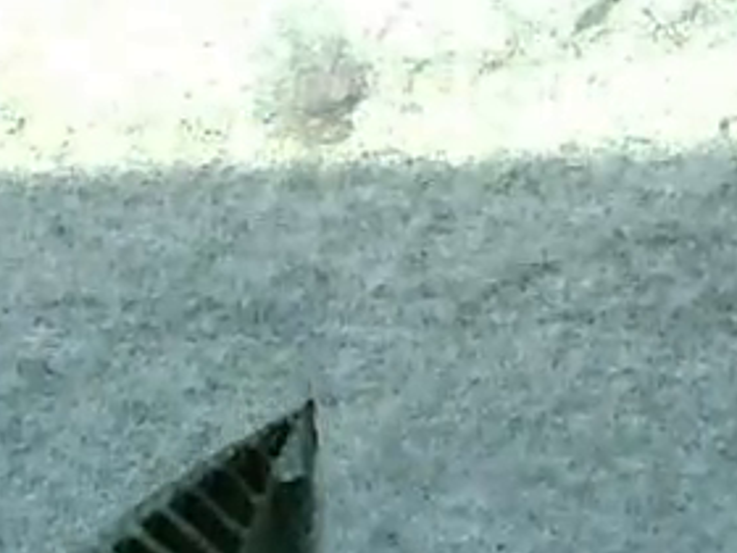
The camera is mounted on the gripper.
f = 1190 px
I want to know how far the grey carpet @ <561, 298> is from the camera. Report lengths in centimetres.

23.5 centimetres

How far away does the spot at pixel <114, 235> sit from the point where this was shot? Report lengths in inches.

10.0 inches

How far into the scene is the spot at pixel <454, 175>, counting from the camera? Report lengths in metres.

0.251 metres

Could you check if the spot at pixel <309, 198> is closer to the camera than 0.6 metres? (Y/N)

Y

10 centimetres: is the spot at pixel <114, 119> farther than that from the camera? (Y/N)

Y

